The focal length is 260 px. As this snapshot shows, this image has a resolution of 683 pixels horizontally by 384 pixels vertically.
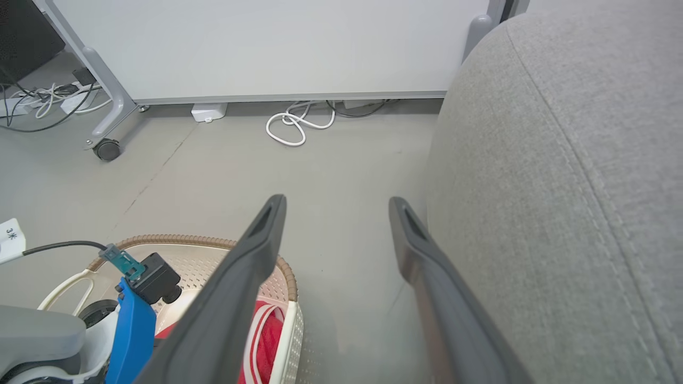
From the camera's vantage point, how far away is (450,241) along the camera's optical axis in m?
0.225

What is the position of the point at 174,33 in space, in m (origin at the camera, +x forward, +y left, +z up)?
(0.593, 0.381, 0.368)

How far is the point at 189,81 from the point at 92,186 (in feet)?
1.225

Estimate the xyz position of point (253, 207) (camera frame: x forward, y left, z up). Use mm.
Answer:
(554, 179, -36)

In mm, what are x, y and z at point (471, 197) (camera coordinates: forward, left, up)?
(194, -100, -5)

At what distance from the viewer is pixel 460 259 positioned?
19.5cm

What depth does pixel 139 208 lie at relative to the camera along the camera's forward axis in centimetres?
58.8

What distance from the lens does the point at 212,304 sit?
6.3 centimetres

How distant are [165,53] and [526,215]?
2.659 ft

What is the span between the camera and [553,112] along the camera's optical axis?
0.151 m

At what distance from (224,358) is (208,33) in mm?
713

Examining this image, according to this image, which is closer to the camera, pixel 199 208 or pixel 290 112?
pixel 199 208

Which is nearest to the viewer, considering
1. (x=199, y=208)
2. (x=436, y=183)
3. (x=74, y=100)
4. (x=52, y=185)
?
(x=436, y=183)

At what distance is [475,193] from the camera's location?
7.41 inches

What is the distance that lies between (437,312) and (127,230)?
0.687 metres

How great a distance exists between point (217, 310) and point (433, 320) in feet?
0.172

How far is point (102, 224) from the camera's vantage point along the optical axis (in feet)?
1.871

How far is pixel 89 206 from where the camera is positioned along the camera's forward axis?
61.2 centimetres

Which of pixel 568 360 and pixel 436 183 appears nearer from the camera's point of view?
pixel 568 360

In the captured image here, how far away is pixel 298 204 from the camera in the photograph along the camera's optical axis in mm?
548

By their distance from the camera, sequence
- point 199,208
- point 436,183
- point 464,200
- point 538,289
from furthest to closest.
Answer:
point 199,208 > point 436,183 > point 464,200 > point 538,289

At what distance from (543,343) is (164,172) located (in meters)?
0.774

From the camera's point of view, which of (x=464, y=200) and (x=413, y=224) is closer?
(x=413, y=224)
